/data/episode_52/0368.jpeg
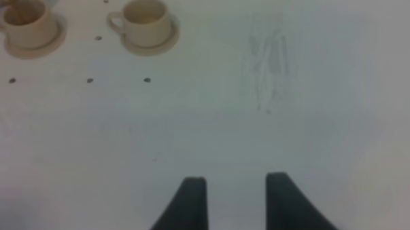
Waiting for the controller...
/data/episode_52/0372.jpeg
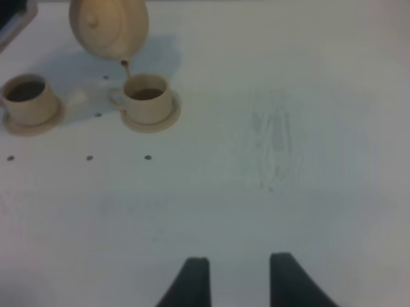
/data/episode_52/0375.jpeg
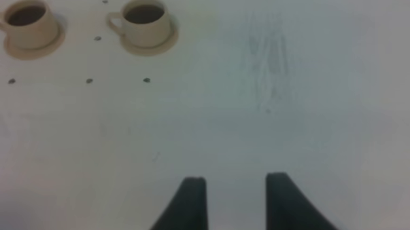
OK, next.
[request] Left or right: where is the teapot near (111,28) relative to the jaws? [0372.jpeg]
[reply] left
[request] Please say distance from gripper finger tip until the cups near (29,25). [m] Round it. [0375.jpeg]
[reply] 0.43 m
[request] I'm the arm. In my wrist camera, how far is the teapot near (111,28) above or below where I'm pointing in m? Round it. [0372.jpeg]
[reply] up: 0.04 m
